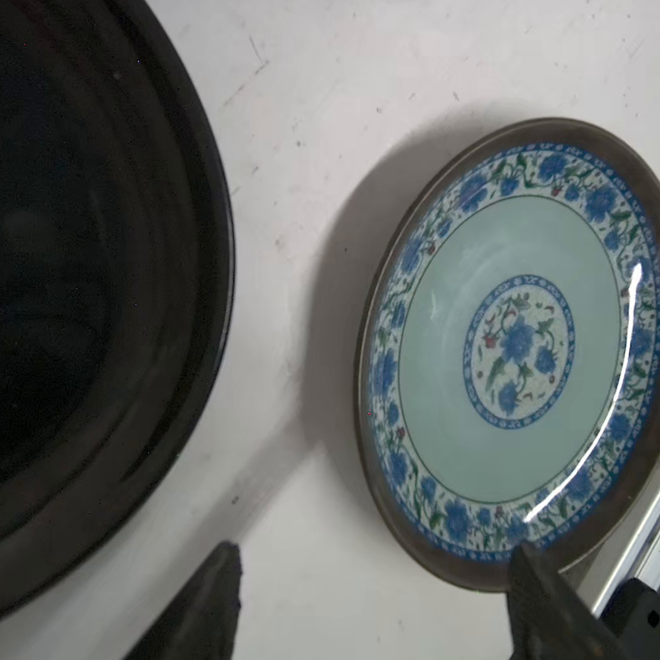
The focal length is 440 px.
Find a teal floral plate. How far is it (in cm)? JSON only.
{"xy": [525, 340], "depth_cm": 16.3}
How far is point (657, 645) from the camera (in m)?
0.217
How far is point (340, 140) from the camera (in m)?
0.126
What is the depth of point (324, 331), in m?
0.132
